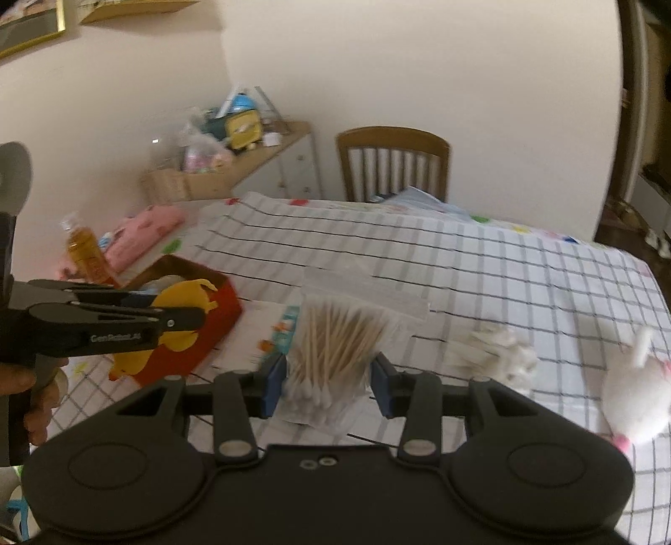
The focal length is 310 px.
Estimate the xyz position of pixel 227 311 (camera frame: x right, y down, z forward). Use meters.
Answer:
(-0.134, 0.033, 0.394)

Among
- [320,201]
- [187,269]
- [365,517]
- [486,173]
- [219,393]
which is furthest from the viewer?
[486,173]

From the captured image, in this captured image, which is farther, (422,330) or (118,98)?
(118,98)

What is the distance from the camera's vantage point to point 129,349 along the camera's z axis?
0.157 metres

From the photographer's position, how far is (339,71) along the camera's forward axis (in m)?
0.982

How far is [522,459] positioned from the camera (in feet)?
0.153

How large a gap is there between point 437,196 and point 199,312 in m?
1.009

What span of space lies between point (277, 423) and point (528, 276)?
1.318ft

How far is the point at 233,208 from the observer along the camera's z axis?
63.4 centimetres

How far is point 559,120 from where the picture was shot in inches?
31.08

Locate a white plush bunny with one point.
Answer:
(638, 403)

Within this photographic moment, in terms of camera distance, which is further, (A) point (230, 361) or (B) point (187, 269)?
(B) point (187, 269)

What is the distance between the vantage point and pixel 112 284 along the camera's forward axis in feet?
1.663

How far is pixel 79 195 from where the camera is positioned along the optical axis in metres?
0.633

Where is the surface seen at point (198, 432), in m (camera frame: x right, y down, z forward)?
(-0.144, 0.159, 0.295)

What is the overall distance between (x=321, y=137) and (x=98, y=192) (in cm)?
88.0

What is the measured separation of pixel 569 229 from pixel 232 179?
132.1 centimetres

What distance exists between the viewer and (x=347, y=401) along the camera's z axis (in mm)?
133
